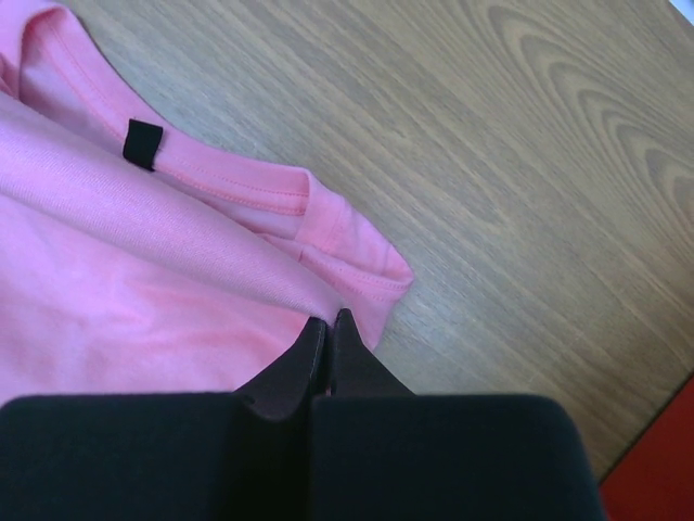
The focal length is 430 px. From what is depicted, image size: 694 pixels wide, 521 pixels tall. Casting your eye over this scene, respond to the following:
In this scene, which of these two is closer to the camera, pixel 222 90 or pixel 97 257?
pixel 97 257

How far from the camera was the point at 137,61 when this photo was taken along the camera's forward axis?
200 millimetres

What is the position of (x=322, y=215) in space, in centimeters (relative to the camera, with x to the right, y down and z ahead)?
(-1.3, -2.2, 19.5)

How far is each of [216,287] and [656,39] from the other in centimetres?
24.3

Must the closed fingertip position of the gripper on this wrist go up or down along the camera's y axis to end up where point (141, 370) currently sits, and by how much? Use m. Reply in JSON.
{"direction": "down", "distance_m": 0.028}

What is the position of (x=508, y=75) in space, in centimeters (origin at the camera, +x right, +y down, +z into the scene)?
(7.8, -9.3, 20.9)

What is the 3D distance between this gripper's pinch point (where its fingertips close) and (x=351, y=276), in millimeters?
50

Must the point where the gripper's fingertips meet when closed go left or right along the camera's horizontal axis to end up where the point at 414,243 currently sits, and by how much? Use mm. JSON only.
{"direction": "right", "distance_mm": 39}

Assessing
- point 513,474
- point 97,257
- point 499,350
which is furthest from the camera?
point 499,350

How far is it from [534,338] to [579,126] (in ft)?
0.363

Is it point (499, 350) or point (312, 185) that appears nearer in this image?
point (312, 185)

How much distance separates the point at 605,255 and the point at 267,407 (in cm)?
21.2

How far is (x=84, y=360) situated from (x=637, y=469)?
10.81 inches

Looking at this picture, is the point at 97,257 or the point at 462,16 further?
the point at 462,16

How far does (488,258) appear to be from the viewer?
0.714 ft

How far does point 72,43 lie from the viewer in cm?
19.3

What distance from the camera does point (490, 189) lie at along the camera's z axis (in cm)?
21.4

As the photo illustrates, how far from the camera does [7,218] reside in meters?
0.179

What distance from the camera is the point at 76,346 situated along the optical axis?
0.611 feet

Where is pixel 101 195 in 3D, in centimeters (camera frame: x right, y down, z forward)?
(-9.2, -2.5, 15.6)

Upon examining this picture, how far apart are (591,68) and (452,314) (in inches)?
5.56

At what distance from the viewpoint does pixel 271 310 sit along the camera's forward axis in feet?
0.603

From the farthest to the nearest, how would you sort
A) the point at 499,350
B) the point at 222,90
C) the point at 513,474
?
the point at 499,350 → the point at 222,90 → the point at 513,474

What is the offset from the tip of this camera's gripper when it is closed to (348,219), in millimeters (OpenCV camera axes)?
(5, -40, 49)

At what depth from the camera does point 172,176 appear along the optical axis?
19.5 centimetres

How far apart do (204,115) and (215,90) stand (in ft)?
0.042

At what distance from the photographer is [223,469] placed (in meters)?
0.036
